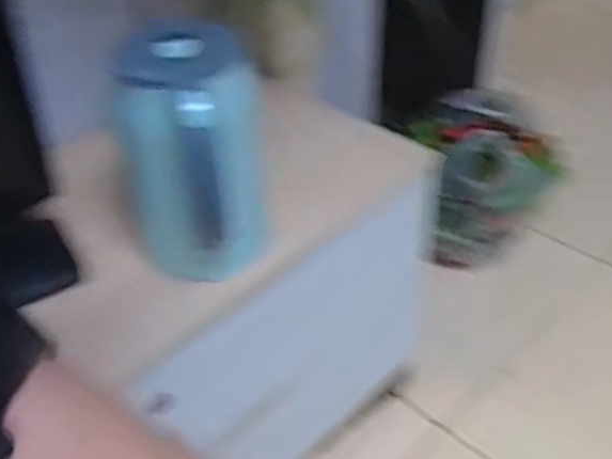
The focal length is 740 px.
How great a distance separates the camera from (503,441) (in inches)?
48.03

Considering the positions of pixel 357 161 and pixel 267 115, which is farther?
pixel 357 161

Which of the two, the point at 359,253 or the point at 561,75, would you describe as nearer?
the point at 359,253

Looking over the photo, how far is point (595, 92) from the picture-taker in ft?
7.02

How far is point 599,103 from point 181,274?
1.70 m

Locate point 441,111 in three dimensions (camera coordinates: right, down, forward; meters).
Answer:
(0.267, -0.233, 1.472)

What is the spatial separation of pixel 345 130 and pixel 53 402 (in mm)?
638

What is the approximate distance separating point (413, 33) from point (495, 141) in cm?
38.9

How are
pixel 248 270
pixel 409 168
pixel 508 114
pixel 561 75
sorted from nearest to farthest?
1. pixel 248 270
2. pixel 409 168
3. pixel 508 114
4. pixel 561 75

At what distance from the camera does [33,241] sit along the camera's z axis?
2.875 feet

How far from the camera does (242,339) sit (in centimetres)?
82.5

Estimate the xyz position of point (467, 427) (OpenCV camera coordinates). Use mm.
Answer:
(262, 323, 1230)

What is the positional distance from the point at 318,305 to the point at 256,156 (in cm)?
25.2

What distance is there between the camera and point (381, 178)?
0.87 metres

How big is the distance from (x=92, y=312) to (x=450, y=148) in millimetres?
800

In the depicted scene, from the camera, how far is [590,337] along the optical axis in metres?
1.39

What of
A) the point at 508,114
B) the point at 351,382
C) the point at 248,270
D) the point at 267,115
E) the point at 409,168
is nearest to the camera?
the point at 267,115

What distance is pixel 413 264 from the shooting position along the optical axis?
1.02 m

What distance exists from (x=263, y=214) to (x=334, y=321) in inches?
9.08

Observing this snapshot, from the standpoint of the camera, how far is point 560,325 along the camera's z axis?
140.8 cm

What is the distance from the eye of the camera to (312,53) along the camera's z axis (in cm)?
116.2

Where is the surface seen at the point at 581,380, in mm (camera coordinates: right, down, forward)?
(476, 261, 1317)

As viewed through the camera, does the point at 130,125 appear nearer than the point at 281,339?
Yes
